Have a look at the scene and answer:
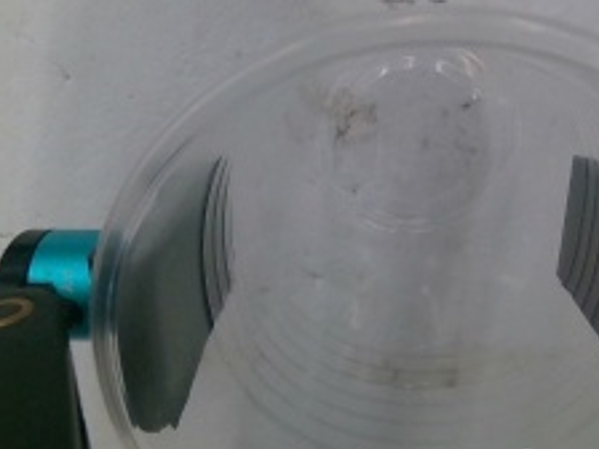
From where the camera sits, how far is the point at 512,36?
13.6 cm

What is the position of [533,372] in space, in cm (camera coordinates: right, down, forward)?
(6.3, 4.0, 15.3)

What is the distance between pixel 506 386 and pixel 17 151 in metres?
0.14

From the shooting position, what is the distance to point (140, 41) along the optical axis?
15.2cm

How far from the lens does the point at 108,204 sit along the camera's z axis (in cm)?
15.8

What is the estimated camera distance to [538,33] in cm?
13.6

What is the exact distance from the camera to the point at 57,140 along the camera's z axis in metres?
0.16

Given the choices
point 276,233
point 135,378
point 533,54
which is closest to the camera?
point 135,378

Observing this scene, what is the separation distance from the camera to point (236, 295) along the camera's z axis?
0.516ft

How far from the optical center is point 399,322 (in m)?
0.15

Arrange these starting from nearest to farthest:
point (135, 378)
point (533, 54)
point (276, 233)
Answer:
point (135, 378) < point (533, 54) < point (276, 233)

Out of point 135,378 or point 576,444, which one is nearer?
point 135,378

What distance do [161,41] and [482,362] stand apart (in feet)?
0.39

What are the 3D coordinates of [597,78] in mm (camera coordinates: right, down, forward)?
(72, -35, 133)

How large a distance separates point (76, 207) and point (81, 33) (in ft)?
0.15

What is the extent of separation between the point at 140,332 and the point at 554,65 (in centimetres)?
11.0

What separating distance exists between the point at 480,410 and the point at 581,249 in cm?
5.1

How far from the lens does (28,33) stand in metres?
0.15

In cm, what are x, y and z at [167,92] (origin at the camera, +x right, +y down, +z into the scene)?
(-3.4, -3.5, 15.3)

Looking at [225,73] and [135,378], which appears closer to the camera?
[135,378]

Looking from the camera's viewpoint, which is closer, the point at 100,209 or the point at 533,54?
the point at 533,54

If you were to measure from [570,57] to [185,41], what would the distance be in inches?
3.81

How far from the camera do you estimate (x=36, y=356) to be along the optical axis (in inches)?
2.60
